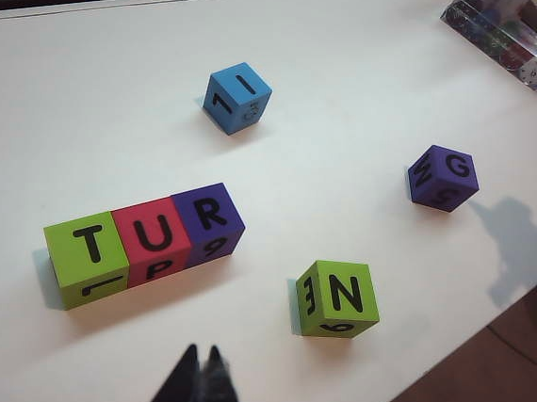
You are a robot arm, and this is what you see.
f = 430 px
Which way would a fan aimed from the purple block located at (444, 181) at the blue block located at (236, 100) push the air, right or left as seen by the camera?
left
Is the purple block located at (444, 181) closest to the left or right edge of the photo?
right
